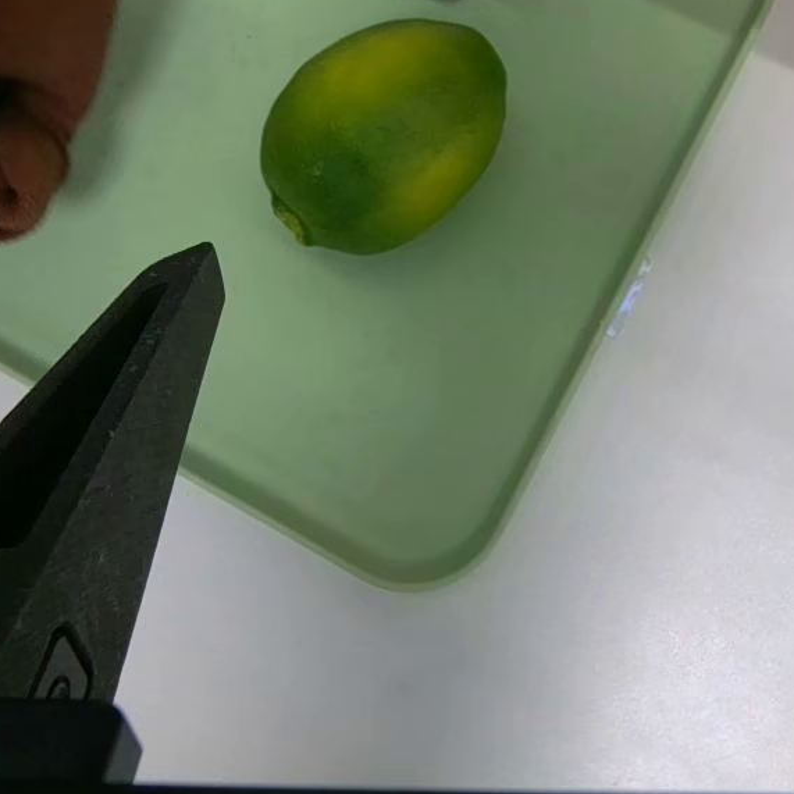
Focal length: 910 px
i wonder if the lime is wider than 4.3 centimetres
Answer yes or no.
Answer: Yes.
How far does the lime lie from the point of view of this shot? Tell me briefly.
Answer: Close to 27.0 centimetres.
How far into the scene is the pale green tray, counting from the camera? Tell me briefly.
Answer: 32.1 centimetres, roughly.
